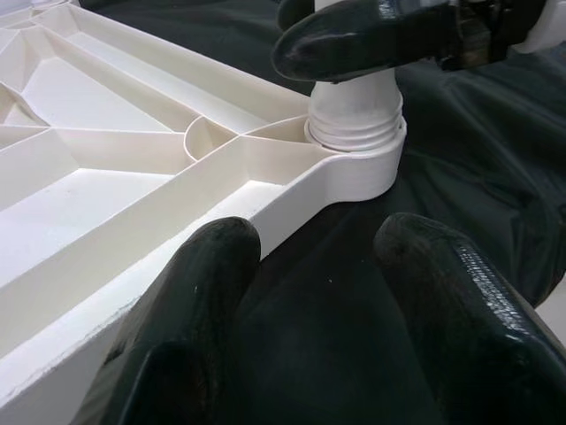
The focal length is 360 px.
How far does the camera sit from the spot at pixel (464, 28)? Reply in plain English.
Answer: 126 millimetres from the camera.
How far does the camera sit from the spot at pixel (26, 149)? Reply in plain English.
Answer: 186 millimetres from the camera.
How far does the camera sit from the spot at pixel (212, 247)? Reply in plain English.
Answer: 77 millimetres from the camera.
How far does the camera sit from the spot at pixel (305, 212)? Reply in plain English.
Answer: 168 millimetres from the camera.
How far does the camera sit from the spot at pixel (324, 152)? Reply in plain English.
Answer: 164 millimetres from the camera.
How far does the camera sit from the spot at pixel (34, 319)? Reply in plain English.
Answer: 131 millimetres from the camera.
How far is the spot at pixel (30, 207) from me, looking through this camera? Reply in plain English.
Answer: I'd say 195 millimetres.
